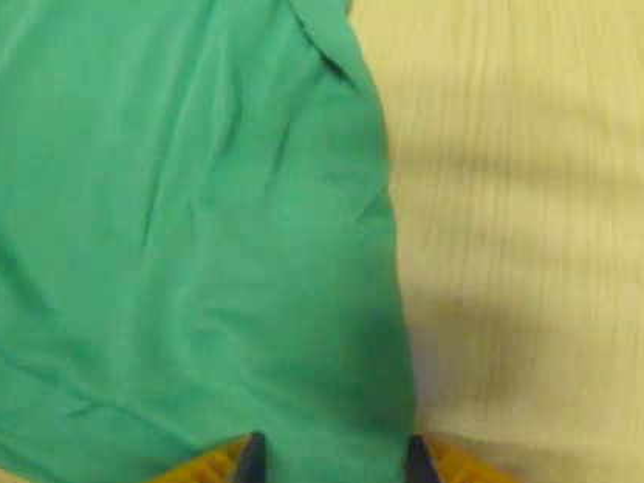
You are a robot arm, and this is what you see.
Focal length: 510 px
Depth comparison of point [212, 389] and the shirt near [155, 129]: the farther is the shirt near [155, 129].
The vector from the shirt near [155, 129] to the worktop near [632, 174] has a length of 17.9cm.
Seen from the camera, point [349, 240] lies at a depth of 15.4cm.
Looking through the camera, the worktop near [632, 174] is about 15.7cm away.
The depth of point [590, 276] minus the depth of point [472, 471] comes out to 3.4cm.
